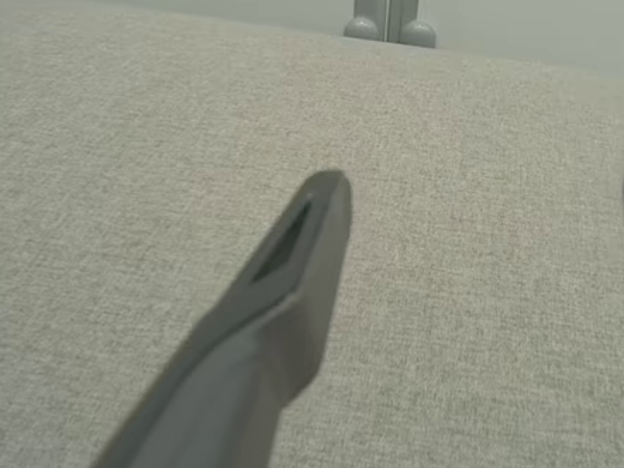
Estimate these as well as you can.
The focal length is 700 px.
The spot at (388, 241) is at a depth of 276 mm.
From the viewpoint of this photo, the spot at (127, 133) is 330 mm away.
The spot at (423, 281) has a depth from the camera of 260 mm.
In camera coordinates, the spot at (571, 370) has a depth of 231 mm.
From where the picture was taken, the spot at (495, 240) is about 277 mm away.
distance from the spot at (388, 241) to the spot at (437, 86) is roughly 132 mm
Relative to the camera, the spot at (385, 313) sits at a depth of 249 mm.
